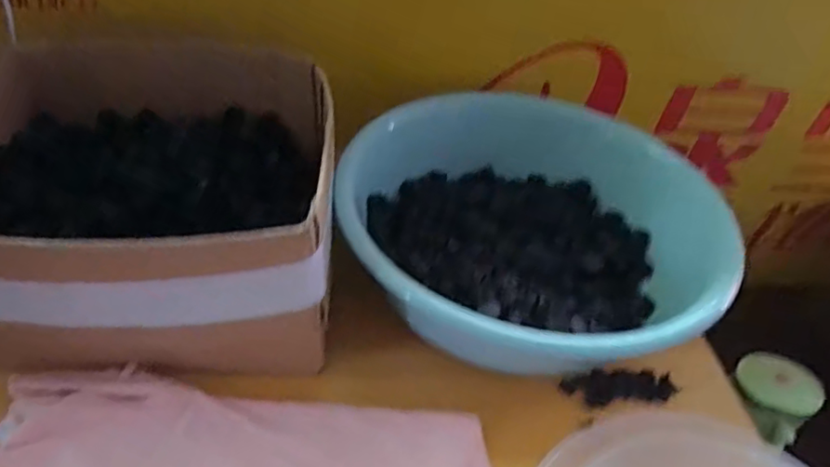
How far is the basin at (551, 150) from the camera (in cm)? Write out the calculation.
Endpoints: (341, 233), (742, 235)
Actual size: about 32.5 cm
Size in the image = sqrt((742 - 341)^2 + (235 - 233)^2) = 401 px
Focal length: about 600 px
Depth = focal length * actual size / size in the image = 600 * 32.5 / 401 = 48.6 cm
